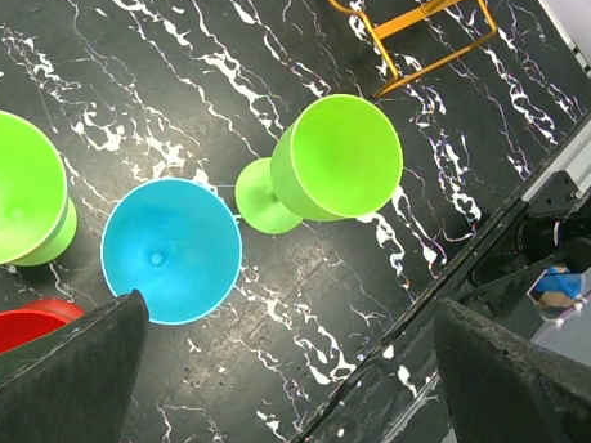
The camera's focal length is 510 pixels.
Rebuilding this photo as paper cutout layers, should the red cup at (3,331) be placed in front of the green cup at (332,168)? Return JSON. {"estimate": "yes"}
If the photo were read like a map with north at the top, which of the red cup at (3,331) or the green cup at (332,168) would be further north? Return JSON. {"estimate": "the green cup"}
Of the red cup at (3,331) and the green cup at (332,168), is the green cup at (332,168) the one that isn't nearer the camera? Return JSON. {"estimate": "yes"}
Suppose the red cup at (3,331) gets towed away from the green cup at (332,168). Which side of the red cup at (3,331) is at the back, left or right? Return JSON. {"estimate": "right"}
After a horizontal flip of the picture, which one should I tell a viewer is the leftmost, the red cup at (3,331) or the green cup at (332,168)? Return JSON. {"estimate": "the green cup"}
